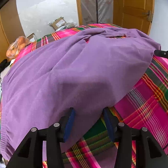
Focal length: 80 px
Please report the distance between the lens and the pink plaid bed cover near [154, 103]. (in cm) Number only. 11.1
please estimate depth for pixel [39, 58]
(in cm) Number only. 21.5
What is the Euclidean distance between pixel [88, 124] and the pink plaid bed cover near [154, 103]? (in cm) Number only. 14.0
